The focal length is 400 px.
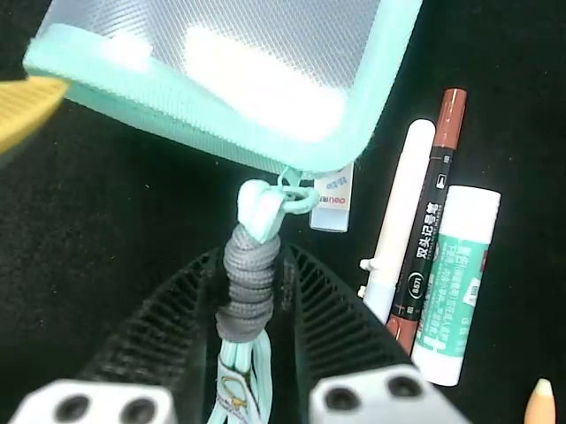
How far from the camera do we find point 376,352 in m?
0.089

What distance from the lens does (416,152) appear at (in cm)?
17.1

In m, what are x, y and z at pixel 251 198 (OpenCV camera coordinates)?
(-0.008, -0.002, 0.124)

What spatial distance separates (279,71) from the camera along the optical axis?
6.57 inches

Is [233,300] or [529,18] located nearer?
[233,300]

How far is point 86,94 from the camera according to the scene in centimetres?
13.9

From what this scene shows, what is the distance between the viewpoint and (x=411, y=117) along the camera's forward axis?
18.0 centimetres

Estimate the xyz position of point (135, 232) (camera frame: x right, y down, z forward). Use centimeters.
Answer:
(-6.7, 1.3, 19.0)

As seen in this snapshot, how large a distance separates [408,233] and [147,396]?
128 mm

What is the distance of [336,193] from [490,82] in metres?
0.086

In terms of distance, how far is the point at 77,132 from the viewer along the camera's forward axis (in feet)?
0.633

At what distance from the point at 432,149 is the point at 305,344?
114 mm

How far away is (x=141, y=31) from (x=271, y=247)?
0.109 metres

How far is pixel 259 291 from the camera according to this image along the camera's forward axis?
12.5 centimetres

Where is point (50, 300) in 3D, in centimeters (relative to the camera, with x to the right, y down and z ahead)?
(-10.9, 4.6, 19.4)

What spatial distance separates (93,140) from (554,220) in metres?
0.213

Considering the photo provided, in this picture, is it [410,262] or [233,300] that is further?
[410,262]

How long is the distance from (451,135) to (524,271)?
69mm

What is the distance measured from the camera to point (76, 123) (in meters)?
0.193

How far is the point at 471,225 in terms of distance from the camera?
0.161 m
